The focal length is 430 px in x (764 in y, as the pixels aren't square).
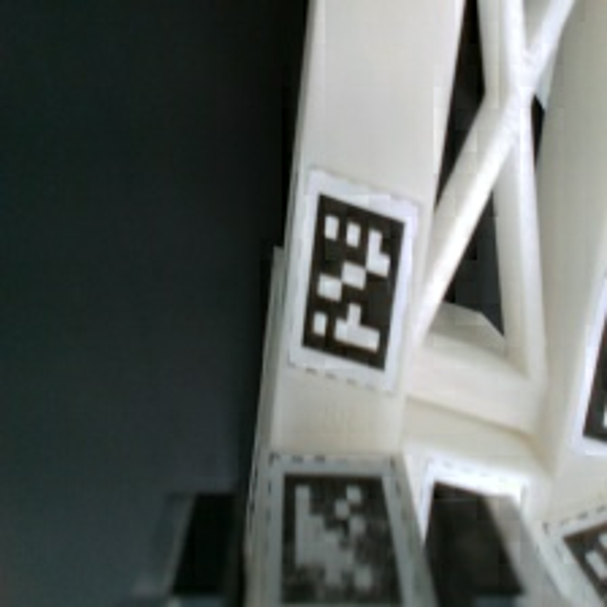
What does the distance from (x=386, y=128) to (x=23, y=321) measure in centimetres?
17.9

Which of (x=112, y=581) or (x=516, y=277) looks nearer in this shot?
(x=516, y=277)

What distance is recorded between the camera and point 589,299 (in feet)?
0.34

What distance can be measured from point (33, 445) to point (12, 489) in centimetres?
1.8

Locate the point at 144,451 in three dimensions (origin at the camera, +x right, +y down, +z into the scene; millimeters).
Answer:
(-78, 41, 206)

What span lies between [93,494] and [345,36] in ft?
0.61

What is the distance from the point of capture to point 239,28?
0.591 ft

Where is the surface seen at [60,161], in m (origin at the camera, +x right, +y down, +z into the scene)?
(-0.105, -0.033, 0.183)

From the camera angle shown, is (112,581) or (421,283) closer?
(421,283)

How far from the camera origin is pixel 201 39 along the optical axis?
0.589 ft

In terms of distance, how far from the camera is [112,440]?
204 mm

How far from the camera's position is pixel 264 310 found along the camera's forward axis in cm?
20.0

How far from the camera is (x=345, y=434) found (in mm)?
97

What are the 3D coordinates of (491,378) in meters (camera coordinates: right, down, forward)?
(0.046, 0.011, 0.107)

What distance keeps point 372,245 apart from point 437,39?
1.05 inches

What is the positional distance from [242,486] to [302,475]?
0.14 meters

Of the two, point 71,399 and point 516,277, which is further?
point 71,399

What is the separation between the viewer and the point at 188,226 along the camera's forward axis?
7.53 inches

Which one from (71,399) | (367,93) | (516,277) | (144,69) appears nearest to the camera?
(367,93)

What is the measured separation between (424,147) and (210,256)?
12.5 cm

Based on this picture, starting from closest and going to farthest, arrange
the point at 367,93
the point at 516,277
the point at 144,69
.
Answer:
the point at 367,93 < the point at 516,277 < the point at 144,69

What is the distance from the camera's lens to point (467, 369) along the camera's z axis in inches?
4.19

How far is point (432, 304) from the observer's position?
0.10 meters
